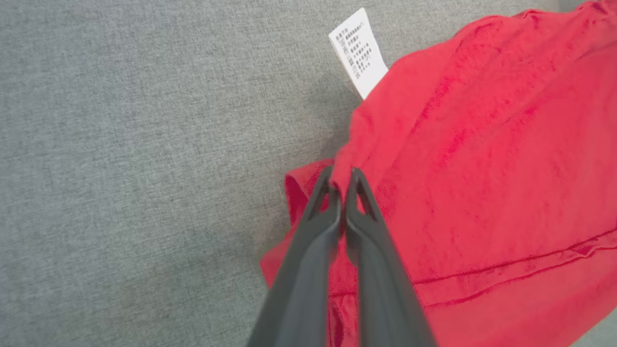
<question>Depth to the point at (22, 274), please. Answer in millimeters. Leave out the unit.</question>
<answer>136</answer>
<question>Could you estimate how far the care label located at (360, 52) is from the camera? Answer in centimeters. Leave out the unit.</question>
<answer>13.1</answer>
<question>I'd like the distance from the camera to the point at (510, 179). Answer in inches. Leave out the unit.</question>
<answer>7.3</answer>
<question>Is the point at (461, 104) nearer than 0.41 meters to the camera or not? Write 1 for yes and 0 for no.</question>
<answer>1</answer>
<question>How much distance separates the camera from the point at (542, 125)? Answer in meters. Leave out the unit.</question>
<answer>0.196</answer>
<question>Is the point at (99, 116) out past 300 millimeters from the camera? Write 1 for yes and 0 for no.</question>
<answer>0</answer>
